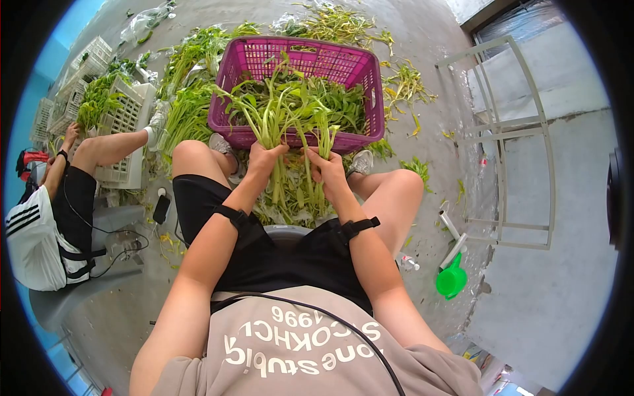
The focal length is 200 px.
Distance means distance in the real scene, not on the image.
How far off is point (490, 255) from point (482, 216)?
38.4 centimetres

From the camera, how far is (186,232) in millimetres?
395

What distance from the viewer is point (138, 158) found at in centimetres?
78.0

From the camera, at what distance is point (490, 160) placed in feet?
4.230

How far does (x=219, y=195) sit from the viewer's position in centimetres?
39.9

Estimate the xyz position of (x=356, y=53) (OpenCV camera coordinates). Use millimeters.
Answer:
(176, -608, 678)

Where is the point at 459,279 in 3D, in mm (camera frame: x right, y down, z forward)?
(951, 530, 1003)

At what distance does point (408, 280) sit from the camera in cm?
112.2

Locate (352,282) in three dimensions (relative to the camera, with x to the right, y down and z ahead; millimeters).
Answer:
(88, 195, 439)

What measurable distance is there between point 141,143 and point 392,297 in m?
1.152

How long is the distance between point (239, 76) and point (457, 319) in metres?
2.348

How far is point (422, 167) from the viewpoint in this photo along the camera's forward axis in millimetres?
1110

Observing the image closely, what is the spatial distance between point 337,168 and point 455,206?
1203mm

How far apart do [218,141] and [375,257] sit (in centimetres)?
85.1

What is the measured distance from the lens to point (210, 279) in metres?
0.332

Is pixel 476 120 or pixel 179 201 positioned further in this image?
pixel 476 120

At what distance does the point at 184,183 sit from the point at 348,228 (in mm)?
370

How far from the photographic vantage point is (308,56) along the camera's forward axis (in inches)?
28.48

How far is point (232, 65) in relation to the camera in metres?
0.655
